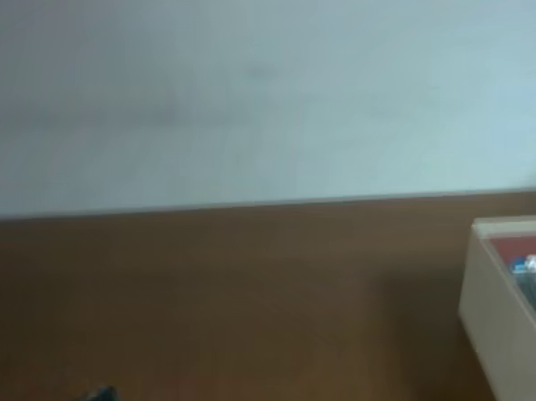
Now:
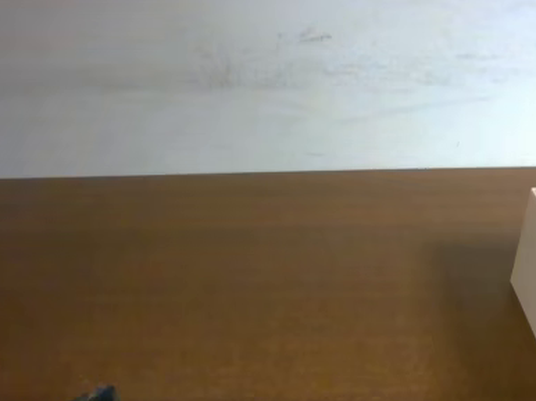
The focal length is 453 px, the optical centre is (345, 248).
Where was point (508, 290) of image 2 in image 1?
[457, 321]
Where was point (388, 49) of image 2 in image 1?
[334, 84]
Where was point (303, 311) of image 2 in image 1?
[257, 353]
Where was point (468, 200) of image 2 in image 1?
[418, 229]
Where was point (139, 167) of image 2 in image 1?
[85, 205]
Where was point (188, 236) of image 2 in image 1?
[137, 278]
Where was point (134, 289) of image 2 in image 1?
[79, 339]
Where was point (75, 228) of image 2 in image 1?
[15, 274]
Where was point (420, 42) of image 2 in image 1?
[364, 77]
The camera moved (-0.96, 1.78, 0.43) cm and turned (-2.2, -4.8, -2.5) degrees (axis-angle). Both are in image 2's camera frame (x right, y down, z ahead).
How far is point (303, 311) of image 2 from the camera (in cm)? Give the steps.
In image 1: (257, 353)
Lens distortion: small
Corrected for the turn = (257, 353) rotated by (2.2, 4.8, 2.5) degrees = (292, 331)
Parallax in y = 331 - 311 = 20 px
Pixels from centre = 331 - 248 = 83 px
Depth = (focal length * move down - pixels from centre * move ahead) / parallax = (453 * 1.78 - 83 * 0.43) / 20 = (806.34 - 35.69) / 20 = 770.65 / 20 = 38.5 cm
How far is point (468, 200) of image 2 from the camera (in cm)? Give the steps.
In image 1: (418, 229)
Lens distortion: small
Corrected for the turn = (418, 229) rotated by (2.2, 4.8, 2.5) degrees = (459, 215)
Parallax in y = 215 - 200 = 15 px
Pixels from centre = 215 - 248 = -33 px
Depth = (focal length * move down - pixels from centre * move ahead) / parallax = (453 * 1.78 - (-33) * 0.43) / 15 = (806.34 - (-14.19)) / 15 = 820.53 / 15 = 54.7 cm
